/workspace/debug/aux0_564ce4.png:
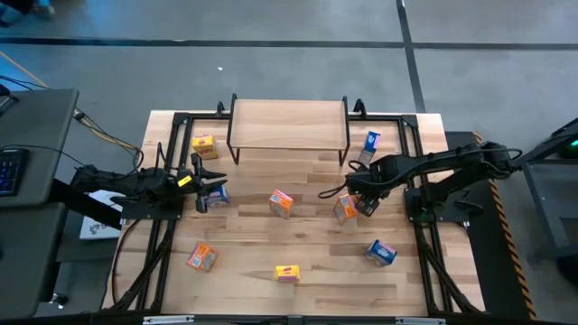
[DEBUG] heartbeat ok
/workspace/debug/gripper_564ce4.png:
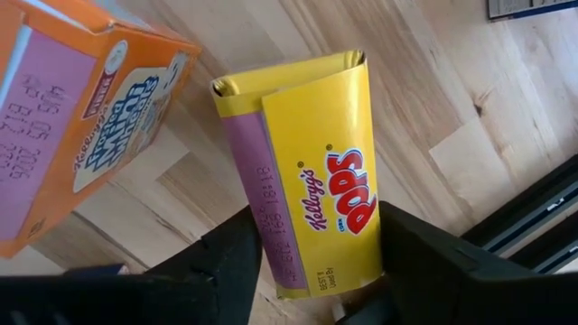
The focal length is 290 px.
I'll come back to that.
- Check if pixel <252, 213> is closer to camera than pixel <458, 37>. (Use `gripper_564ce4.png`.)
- yes
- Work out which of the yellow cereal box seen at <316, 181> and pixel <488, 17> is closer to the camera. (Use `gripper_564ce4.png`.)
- the yellow cereal box seen at <316, 181>
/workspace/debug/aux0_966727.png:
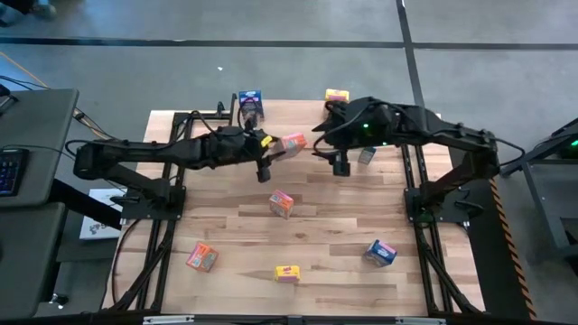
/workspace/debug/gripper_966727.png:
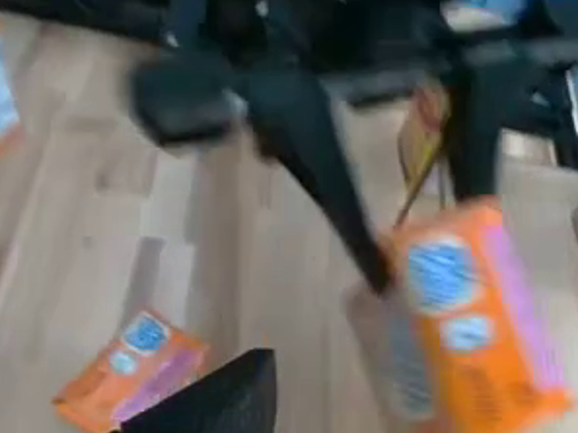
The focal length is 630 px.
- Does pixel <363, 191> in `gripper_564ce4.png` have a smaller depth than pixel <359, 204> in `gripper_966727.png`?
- yes
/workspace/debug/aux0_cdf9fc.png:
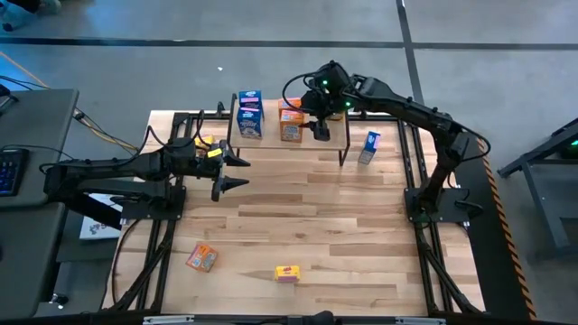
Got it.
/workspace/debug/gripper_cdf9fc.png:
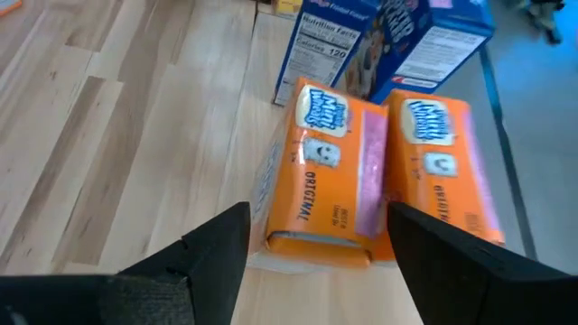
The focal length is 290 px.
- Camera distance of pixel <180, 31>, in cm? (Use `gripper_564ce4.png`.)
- 17.4 centimetres
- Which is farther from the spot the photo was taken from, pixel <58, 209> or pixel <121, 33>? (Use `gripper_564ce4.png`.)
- pixel <58, 209>
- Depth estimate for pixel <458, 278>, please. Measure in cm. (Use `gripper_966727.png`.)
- 18.7 centimetres
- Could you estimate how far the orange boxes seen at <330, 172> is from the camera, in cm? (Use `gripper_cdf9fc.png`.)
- 10.7 centimetres
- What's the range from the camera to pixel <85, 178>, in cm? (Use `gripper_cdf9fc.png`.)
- 33.5 centimetres
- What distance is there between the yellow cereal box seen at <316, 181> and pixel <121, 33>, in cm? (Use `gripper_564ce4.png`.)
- 6.1 centimetres
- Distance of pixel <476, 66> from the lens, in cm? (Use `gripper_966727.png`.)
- 22.9 centimetres
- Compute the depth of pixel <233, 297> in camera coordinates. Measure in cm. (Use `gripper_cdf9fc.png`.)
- 8.7 centimetres
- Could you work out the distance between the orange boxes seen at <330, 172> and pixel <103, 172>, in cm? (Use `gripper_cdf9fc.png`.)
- 33.6 centimetres
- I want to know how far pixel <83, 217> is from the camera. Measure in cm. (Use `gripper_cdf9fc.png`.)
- 31.9 centimetres
